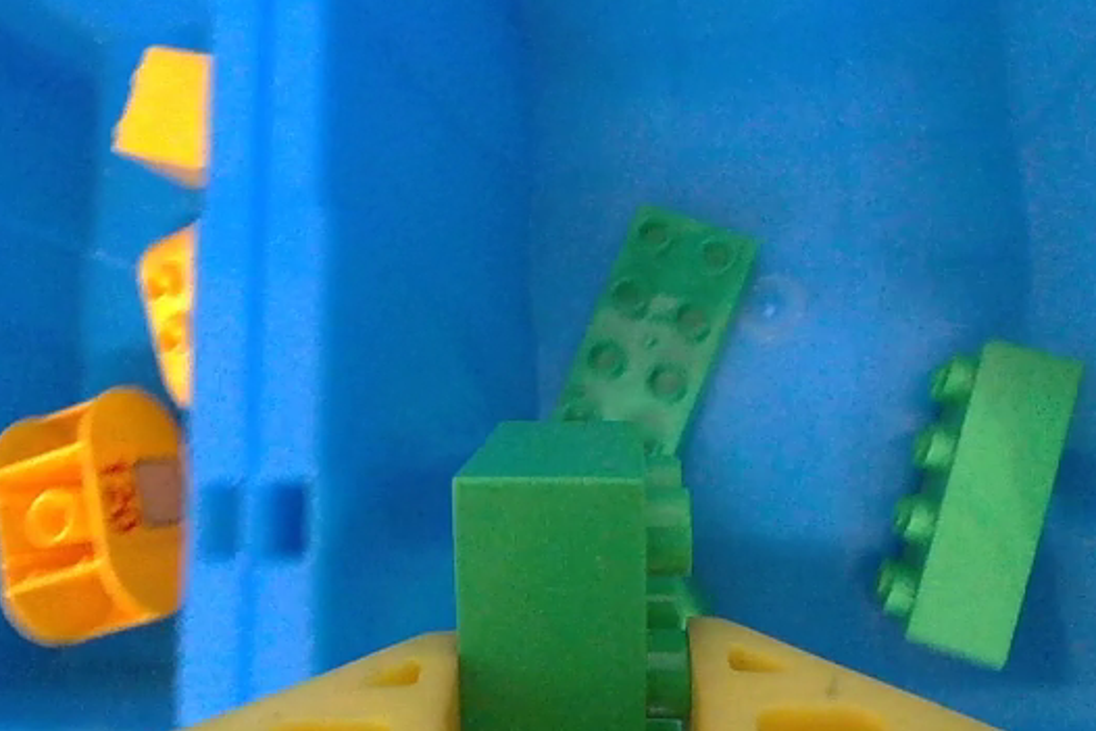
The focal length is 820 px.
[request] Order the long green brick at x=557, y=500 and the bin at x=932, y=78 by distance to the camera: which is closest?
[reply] long green brick
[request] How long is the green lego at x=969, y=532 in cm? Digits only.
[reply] 6.3
